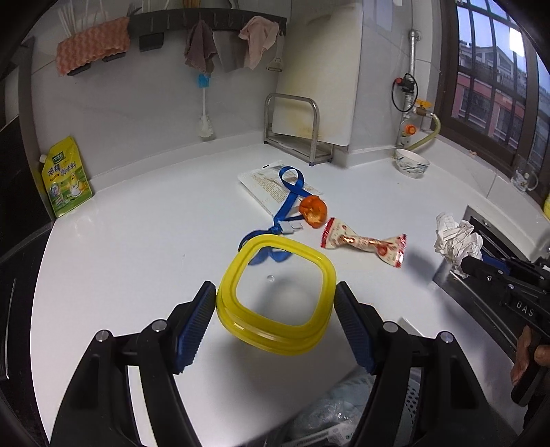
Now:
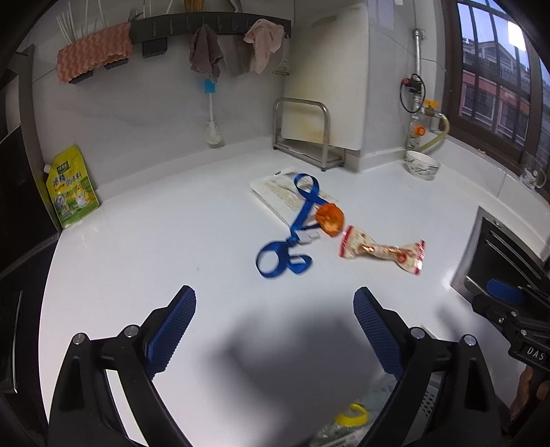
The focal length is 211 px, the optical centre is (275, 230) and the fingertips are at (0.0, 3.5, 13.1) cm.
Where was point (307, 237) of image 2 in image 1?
[289, 228]
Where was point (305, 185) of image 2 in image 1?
[290, 178]
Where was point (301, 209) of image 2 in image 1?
[285, 200]
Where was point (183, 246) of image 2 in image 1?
[171, 236]
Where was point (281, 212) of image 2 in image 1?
[266, 203]
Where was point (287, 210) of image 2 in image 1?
[272, 202]
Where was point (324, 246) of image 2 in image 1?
[306, 236]
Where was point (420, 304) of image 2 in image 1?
[400, 296]
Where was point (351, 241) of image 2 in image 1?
[332, 232]
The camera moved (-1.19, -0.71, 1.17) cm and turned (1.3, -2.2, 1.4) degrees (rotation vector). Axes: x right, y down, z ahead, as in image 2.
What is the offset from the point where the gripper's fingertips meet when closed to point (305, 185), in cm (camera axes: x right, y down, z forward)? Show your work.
Match in image 1: (290, 178)
Lens distortion: small
Corrected for the turn = (290, 178) rotated by (-1.3, 2.2, -1.4) degrees = (297, 182)
Parallax in x = 297 - 305 = -8 px, too small to triangulate
Depth ~ 32.6 cm
Right of the camera ~ 4.7 cm
Down from the camera ~ -7.1 cm
From the fingertips = (right, down, depth) - fingertips = (4.7, -7.1, 32.6) - (0.0, 3.5, 13.1) = (4.7, -10.6, 19.5) cm
Would the fingertips close on that exact spot? no
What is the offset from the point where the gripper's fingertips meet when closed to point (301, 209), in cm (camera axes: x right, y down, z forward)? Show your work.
Match in image 1: (285, 200)
Lens distortion: small
Corrected for the turn = (285, 200) rotated by (-1.3, 2.2, -1.4) degrees = (292, 204)
Parallax in x = 292 - 301 = -9 px, too small to triangulate
Depth ~ 32.1 cm
Right of the camera ~ 4.1 cm
Down from the camera ~ -3.3 cm
From the fingertips = (right, down, depth) - fingertips = (4.1, -3.3, 32.1) - (0.0, 3.5, 13.1) = (4.1, -6.8, 19.0) cm
Would the fingertips close on that exact spot? no
